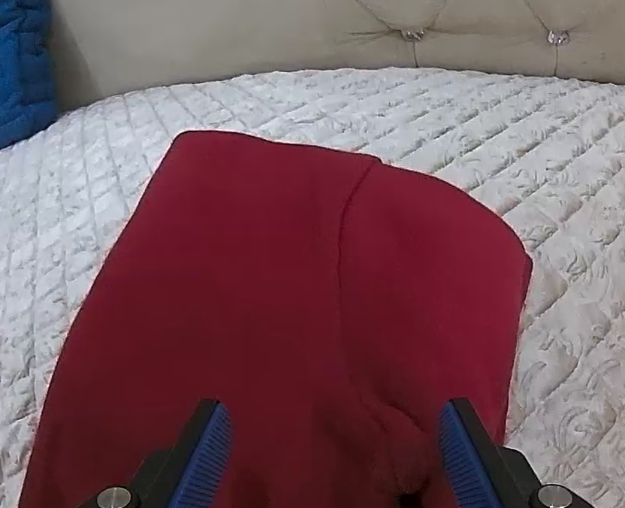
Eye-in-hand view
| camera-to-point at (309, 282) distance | 18.8 centimetres |
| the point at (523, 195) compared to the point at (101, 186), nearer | The point at (523, 195) |
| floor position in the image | Can't see any floor |
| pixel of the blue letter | Not in view |
